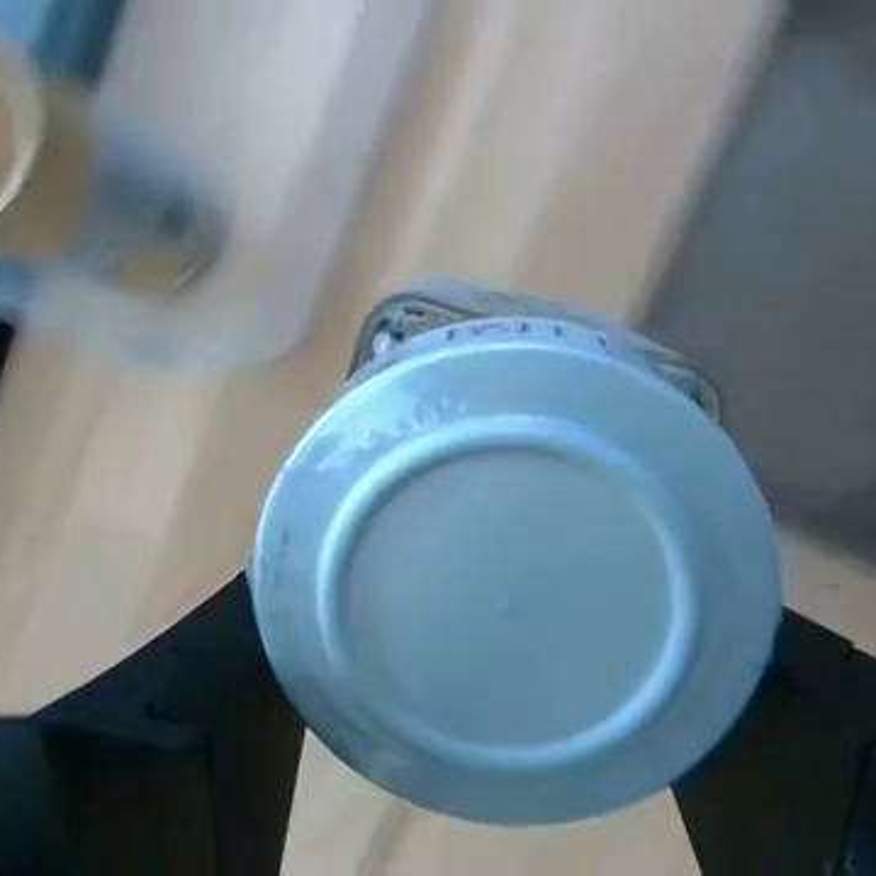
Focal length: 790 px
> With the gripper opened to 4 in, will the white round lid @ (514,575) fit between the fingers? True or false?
True.
